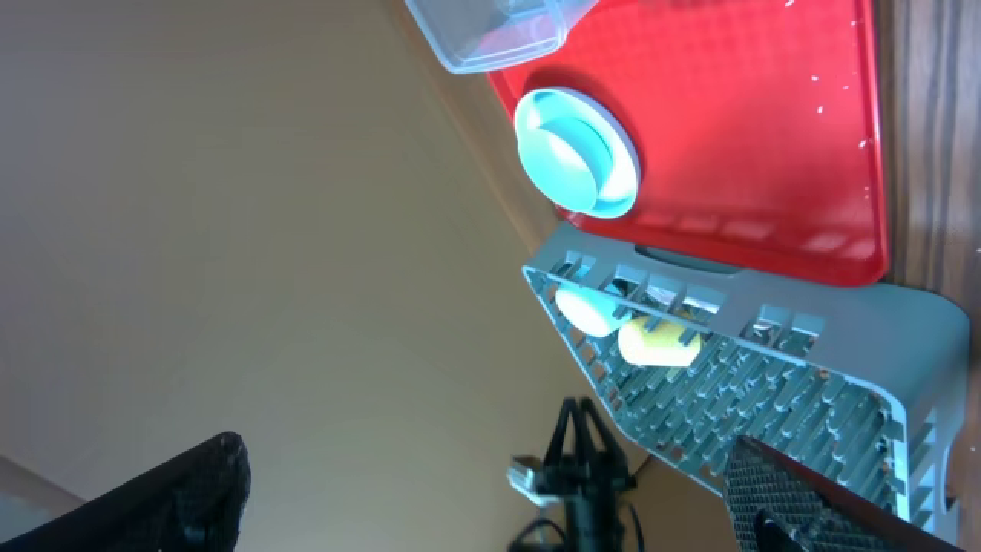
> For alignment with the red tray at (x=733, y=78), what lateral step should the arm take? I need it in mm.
right: 198
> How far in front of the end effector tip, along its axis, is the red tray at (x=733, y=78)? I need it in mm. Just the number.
359
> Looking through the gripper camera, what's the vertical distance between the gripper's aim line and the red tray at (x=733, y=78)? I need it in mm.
up: 49
